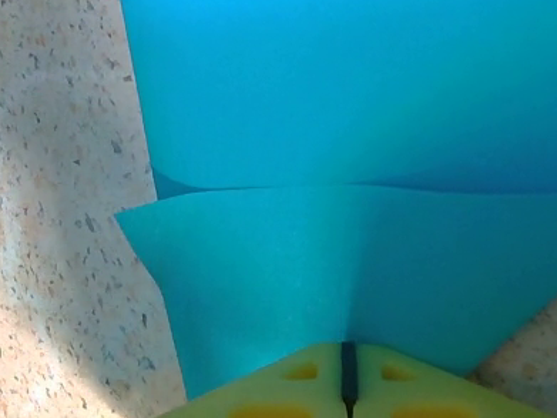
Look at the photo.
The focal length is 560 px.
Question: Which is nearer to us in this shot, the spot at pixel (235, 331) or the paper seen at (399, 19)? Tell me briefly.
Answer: Should be the paper seen at (399, 19).

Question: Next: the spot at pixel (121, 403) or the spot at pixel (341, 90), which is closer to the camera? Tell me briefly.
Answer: The spot at pixel (341, 90) is closest.

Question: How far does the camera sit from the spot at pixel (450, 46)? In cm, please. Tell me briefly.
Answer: Roughly 6.9 centimetres from the viewpoint.

